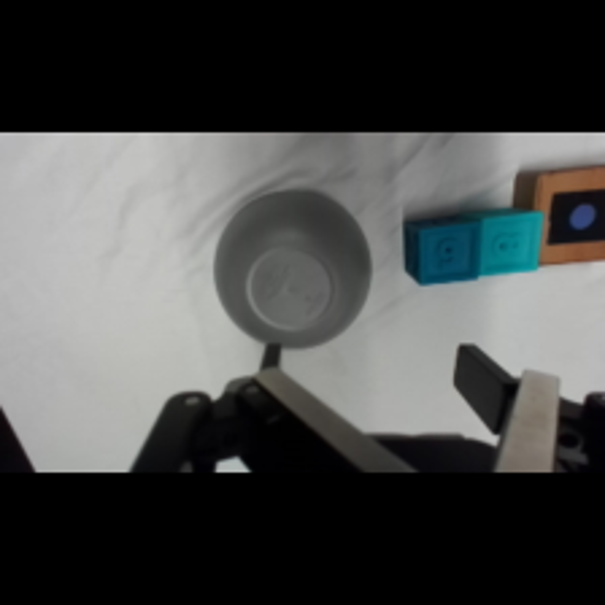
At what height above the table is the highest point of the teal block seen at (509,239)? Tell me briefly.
It reaches 4.9 centimeters.
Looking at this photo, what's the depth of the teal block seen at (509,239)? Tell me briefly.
31.0 centimeters or so.
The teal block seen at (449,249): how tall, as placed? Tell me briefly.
Its top is 5.1 centimeters up.
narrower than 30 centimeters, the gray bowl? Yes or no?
yes
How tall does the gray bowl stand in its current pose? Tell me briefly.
It's 6.7 centimeters tall.
